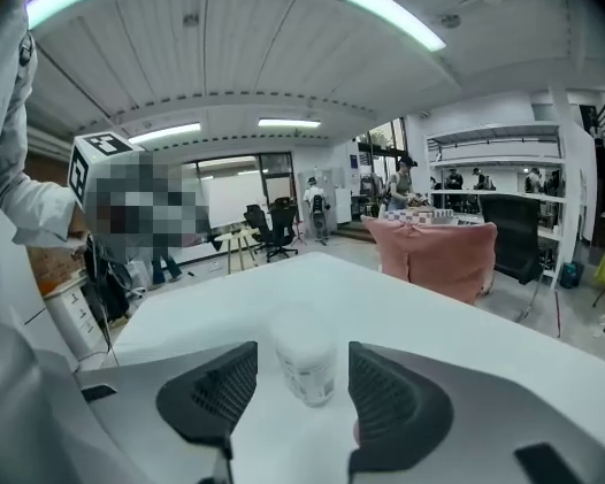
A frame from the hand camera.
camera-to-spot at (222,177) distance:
4.85 metres
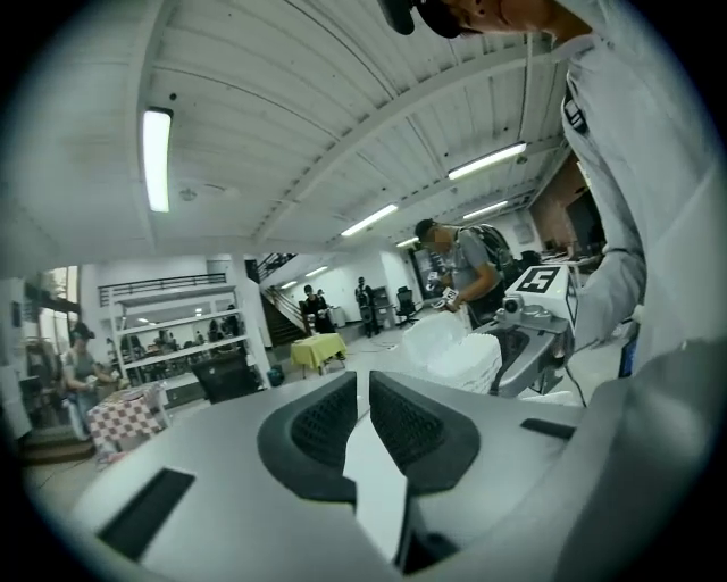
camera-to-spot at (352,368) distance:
3.08 metres
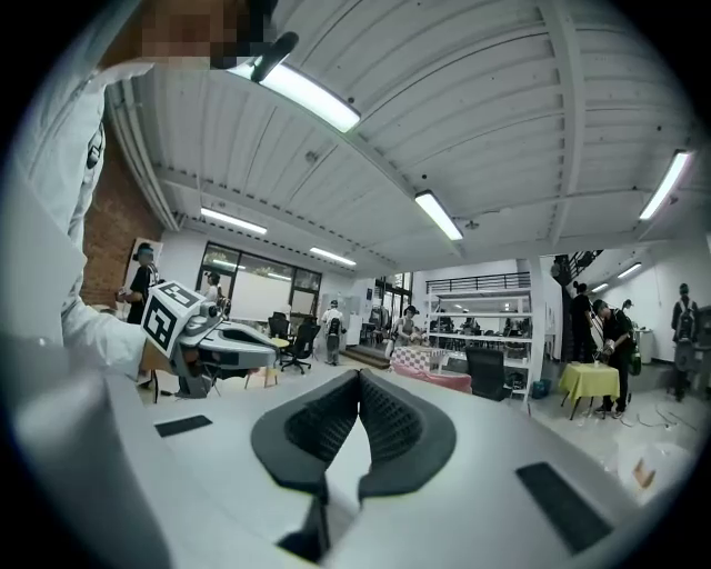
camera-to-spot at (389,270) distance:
5.53 metres
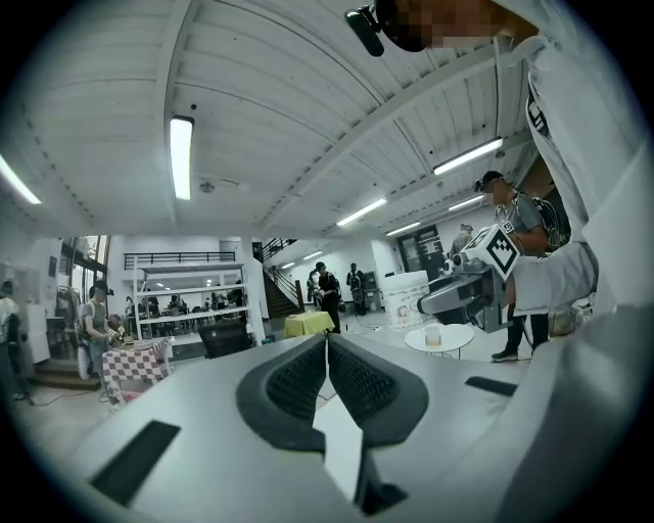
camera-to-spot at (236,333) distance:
1.37 metres
